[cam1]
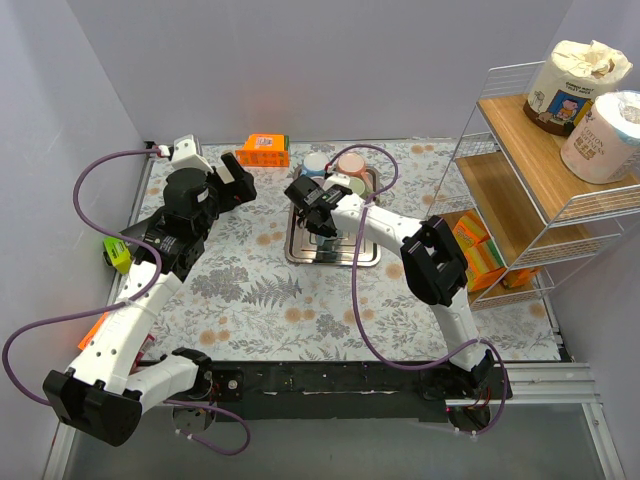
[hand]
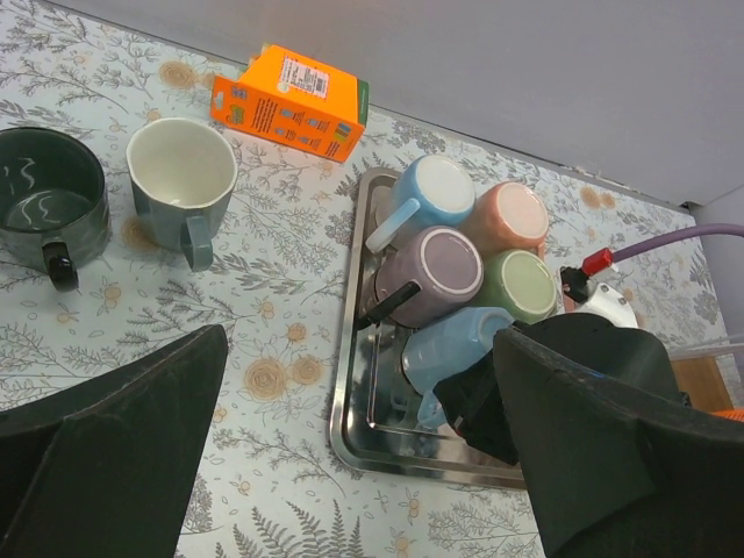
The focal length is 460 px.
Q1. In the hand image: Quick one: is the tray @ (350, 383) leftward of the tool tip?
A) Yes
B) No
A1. A) Yes

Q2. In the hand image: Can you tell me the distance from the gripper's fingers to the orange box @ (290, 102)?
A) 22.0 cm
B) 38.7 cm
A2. B) 38.7 cm

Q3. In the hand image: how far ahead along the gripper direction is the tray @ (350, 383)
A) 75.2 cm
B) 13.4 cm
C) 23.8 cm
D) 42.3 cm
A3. B) 13.4 cm

